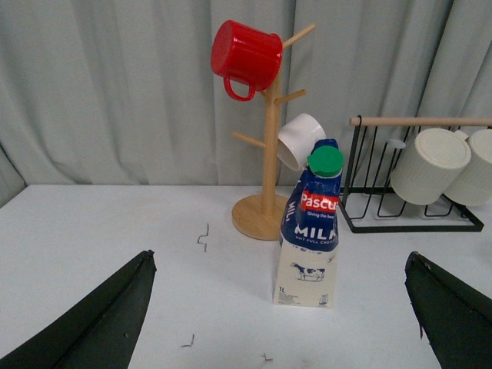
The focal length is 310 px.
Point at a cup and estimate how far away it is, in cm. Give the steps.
Position in the image: (247, 54)
Edge pixels: (233, 97), (254, 29)
Span in pixels = √((254 - 233)² + (97 - 29)²) = 71 px
Physical span ≈ 8.4 cm
Depth = focal length × physical span / span in pixels = 310 × 8.4 / 71 = 36.7 cm
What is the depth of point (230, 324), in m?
0.37
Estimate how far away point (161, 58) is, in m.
0.48
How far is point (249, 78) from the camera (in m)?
0.39
